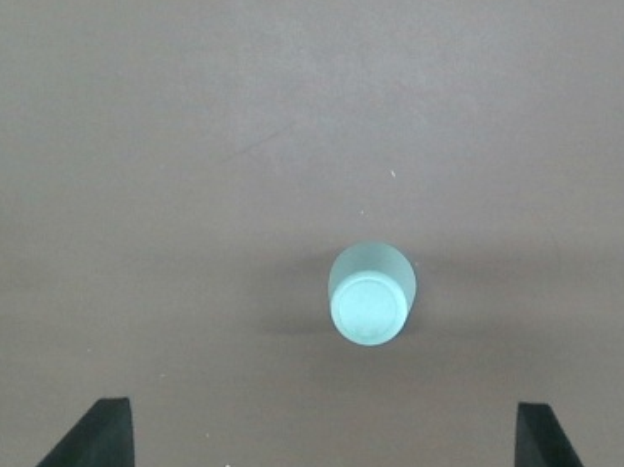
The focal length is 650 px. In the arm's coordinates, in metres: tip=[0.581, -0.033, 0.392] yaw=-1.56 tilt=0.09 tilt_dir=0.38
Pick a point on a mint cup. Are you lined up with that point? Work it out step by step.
Mint cup: pixel (372, 276)
Spot straight below the gripper: (373, 238)
Gap right in the picture ≈ 0.002 m
Gap up in the picture ≈ -0.017 m
Picture right, in the arm's axes = (cos(yaw), sin(yaw)) = (cos(-1.56), sin(-1.56)) = (0.011, -1.000)
Picture up, in the arm's axes = (-sin(yaw), cos(yaw)) = (1.000, 0.011)
Move = gap right × picture right + gap up × picture up = 0.002 × (0.011, -1.000) + (-0.017) × (1.000, 0.011) = (-0.017, -0.002) m
Goal = tip + move = (0.581, -0.033) + (-0.017, -0.002) = (0.564, -0.035) m
Distance to move = √((-0.017)² + (-0.002)²) = 0.017 m
Lined up (within 0.02 m)? 0.017 < 0.02, so yes
